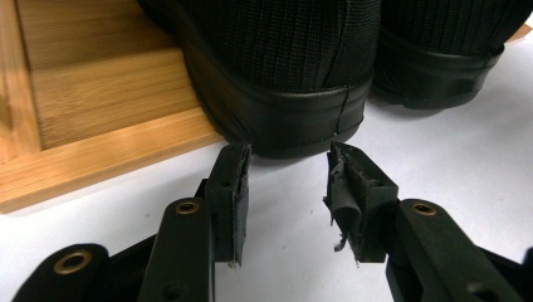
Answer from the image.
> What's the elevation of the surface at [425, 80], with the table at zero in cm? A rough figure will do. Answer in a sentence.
It's 3 centimetres up.
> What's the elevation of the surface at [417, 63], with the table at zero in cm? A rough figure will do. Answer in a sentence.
Its height is 4 centimetres.
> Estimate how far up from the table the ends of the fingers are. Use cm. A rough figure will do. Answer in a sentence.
The tips are 4 centimetres up.
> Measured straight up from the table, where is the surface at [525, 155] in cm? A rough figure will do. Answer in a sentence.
Its height is 0 centimetres.
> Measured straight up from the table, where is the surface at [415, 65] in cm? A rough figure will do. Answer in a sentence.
Its height is 4 centimetres.
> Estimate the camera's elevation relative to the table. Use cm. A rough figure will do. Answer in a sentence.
It's 13 centimetres up.
